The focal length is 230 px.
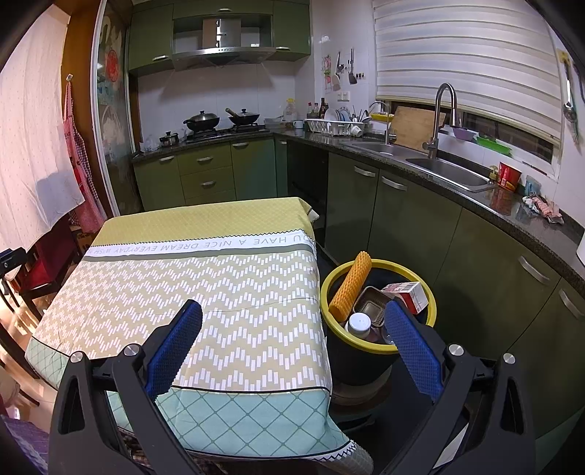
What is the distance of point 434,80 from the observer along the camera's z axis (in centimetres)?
90.0

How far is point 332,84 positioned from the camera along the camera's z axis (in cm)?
169.6

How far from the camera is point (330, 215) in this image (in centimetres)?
134.4

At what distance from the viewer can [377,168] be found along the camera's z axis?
872mm

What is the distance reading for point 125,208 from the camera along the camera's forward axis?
51.38 inches

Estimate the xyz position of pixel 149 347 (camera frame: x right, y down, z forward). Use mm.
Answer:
(-54, 41, 68)

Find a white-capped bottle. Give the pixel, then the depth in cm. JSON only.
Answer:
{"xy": [359, 322], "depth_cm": 35.2}

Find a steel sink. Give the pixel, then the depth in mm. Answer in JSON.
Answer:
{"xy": [446, 170], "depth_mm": 774}

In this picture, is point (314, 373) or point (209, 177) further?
point (209, 177)

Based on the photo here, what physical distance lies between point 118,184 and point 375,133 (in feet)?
6.155

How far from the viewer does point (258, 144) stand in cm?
183.4

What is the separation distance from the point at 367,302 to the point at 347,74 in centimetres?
190.4

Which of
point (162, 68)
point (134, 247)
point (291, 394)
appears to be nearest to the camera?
point (291, 394)

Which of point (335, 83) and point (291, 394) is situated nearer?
point (291, 394)

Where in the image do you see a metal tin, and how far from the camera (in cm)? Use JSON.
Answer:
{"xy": [371, 300], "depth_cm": 41.1}

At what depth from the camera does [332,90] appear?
1.730 meters

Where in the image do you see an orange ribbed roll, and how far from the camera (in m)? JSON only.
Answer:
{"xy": [351, 285], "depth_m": 0.395}

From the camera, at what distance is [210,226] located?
0.538 meters

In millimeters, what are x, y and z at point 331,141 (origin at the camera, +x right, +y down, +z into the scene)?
(246, -594, 1242)

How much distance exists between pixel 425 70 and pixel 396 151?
687 millimetres

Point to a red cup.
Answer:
[509,175]

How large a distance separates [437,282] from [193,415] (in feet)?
2.745
